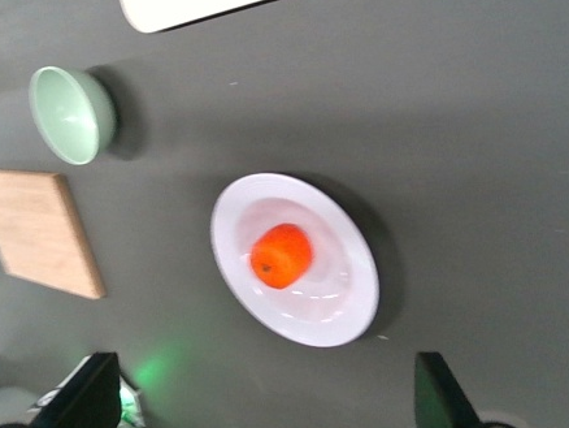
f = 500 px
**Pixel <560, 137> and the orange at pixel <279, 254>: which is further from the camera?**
the orange at pixel <279, 254>

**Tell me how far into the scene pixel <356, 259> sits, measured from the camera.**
51.0 centimeters

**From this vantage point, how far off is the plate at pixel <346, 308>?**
55.8 centimeters

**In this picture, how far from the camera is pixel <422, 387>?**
14.0 centimeters

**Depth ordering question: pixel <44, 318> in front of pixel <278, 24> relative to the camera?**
no

